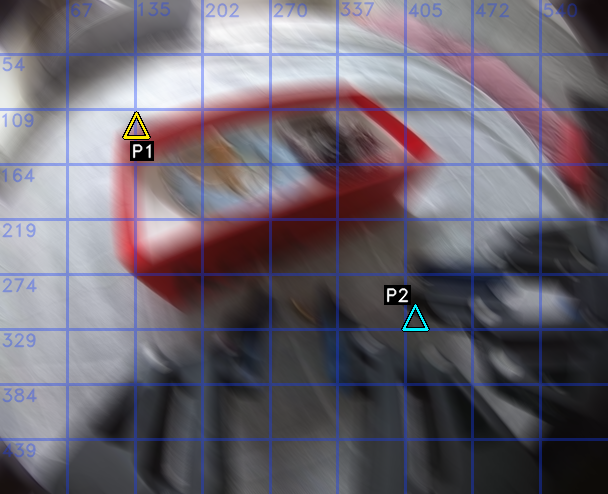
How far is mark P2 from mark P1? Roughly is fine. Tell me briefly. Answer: 13 inches
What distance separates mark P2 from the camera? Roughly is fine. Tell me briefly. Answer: 5 inches.
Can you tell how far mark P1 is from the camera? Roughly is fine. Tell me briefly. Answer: 8 inches, roughly.
